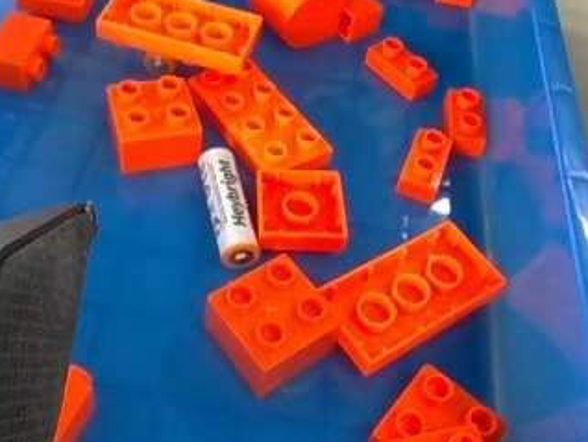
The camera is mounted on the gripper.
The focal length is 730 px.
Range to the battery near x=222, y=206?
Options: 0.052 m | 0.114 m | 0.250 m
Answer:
0.250 m
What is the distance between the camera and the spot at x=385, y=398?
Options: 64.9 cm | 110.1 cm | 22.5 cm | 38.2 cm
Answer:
22.5 cm
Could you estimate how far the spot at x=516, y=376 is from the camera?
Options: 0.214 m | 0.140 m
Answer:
0.214 m
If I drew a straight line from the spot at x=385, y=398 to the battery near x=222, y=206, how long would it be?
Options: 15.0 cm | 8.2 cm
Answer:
8.2 cm
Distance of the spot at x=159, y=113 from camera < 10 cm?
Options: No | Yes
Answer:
No
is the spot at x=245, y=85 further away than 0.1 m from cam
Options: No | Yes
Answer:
Yes
